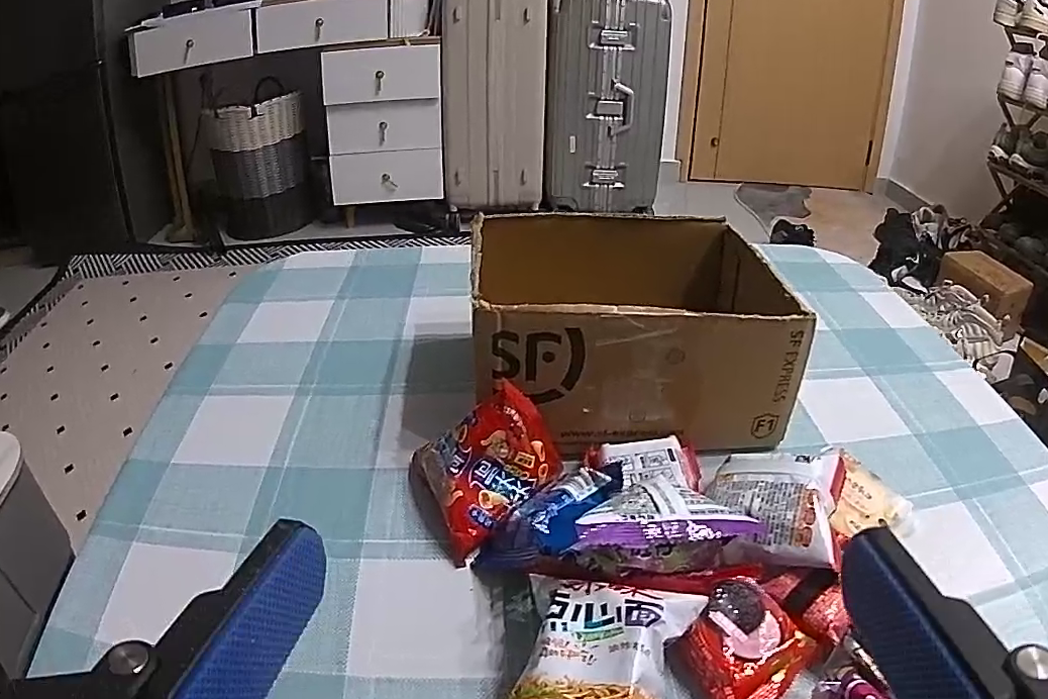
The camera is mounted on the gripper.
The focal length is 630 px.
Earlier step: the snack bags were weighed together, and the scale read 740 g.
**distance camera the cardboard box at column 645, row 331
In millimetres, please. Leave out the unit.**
404

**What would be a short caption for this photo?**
Snack bags beside an open box

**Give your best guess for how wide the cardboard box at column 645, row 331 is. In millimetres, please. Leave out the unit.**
234

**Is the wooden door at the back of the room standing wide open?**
No, the door is closed.

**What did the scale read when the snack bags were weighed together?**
740 g

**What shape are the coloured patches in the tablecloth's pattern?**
They are squares and rectangles in a checked pattern.

